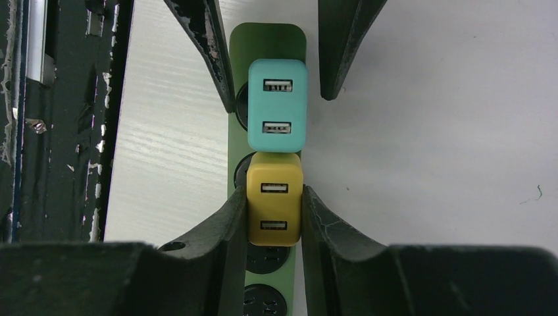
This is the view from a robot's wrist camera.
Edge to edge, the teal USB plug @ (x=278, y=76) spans 0.025m.
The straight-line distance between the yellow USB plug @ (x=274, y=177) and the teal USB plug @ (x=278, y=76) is 0.044m.
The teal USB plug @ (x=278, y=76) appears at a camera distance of 0.120m.
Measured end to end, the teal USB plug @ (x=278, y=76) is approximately 0.039m.
